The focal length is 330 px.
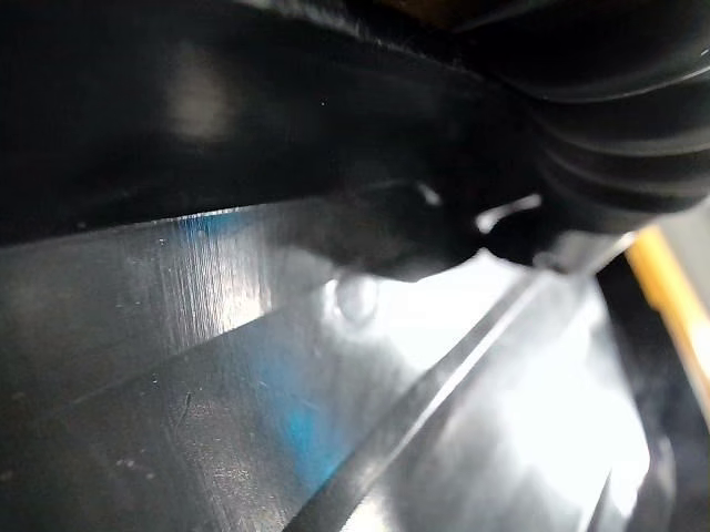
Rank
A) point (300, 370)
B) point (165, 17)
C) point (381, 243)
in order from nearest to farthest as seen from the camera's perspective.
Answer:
1. point (165, 17)
2. point (300, 370)
3. point (381, 243)

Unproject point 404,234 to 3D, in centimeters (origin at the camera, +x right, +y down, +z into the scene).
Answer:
(1.2, -1.4, 11.1)

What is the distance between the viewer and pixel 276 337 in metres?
0.080

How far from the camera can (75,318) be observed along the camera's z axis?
58 mm

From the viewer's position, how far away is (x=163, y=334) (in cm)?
6.5

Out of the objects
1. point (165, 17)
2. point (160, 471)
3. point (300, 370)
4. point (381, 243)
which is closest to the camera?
point (165, 17)

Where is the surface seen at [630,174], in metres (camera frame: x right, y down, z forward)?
(0.049, -0.019, 0.063)

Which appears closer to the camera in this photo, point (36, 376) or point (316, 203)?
point (36, 376)

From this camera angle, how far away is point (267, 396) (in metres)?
0.077

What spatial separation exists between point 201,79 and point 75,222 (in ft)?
0.119

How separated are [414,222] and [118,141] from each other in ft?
0.276

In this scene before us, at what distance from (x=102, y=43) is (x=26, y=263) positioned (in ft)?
0.131

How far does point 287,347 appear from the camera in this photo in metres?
0.082

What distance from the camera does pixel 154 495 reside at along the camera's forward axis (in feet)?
0.197

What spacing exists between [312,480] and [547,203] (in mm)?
90

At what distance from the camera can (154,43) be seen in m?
0.039

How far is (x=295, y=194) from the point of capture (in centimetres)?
8.4

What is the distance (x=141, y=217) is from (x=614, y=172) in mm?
91

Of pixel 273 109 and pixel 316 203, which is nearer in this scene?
pixel 273 109

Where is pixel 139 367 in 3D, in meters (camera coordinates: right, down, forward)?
(-0.042, 0.016, 0.062)

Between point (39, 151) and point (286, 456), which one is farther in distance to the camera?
point (286, 456)

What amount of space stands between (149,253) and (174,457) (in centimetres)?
3.9

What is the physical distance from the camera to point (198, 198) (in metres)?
0.069
